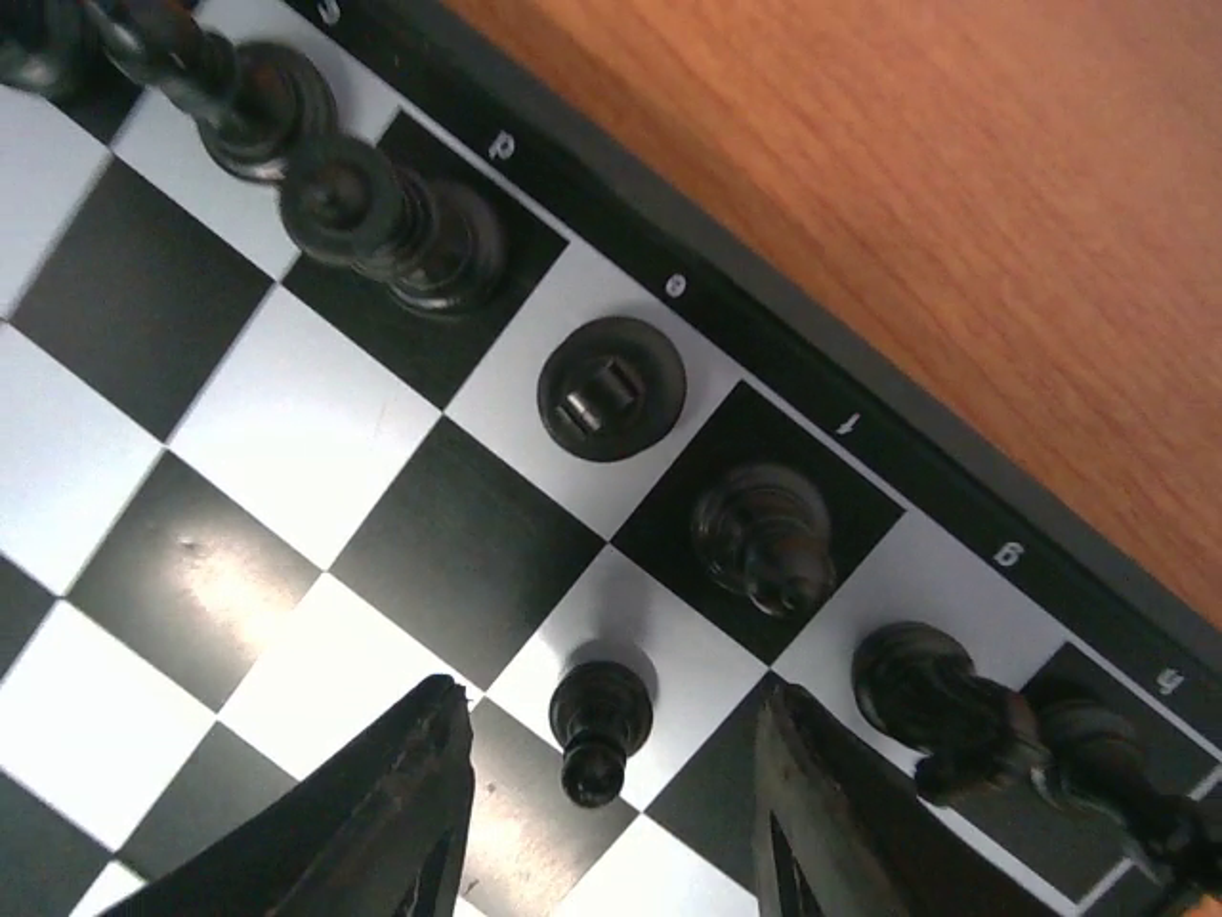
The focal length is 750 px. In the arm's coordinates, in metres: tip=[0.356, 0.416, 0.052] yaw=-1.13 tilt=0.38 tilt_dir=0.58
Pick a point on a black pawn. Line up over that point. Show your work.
Black pawn: at (600, 702)
Going straight down, the gripper lands at: (628, 660)
Error right in the picture ≈ -0.004 m
Error up in the picture ≈ -0.005 m
Picture right, in the arm's axes = (cos(yaw), sin(yaw)) = (cos(-1.13), sin(-1.13)) = (0.427, -0.904)
Picture up, in the arm's axes = (-sin(yaw), cos(yaw)) = (0.904, 0.427)
Move = error right × picture right + error up × picture up = -0.004 × (0.427, -0.904) + (-0.005) × (0.904, 0.427) = (-0.006, 0.001) m
New position = tip + move = (0.356, 0.416) + (-0.006, 0.001) = (0.350, 0.417) m
Distance to move = √((-0.006)² + 0.001²) = 0.006 m
Lined up already (within 0.02 m)? 0.006 < 0.02, so yes
